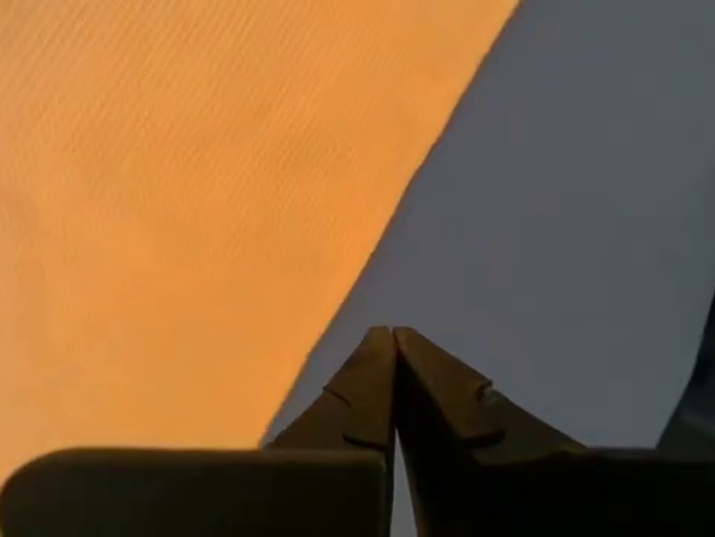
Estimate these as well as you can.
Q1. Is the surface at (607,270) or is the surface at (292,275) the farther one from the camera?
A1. Probably the surface at (607,270).

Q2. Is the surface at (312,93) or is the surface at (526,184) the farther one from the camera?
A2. Probably the surface at (526,184).

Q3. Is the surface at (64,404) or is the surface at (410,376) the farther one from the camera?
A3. Probably the surface at (64,404).

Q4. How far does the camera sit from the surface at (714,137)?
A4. Its depth is about 35 cm.

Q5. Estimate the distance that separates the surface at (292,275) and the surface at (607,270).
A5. approx 22 cm

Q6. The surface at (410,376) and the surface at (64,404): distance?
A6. About 19 cm.

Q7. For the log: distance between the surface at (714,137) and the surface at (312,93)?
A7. About 31 cm apart.

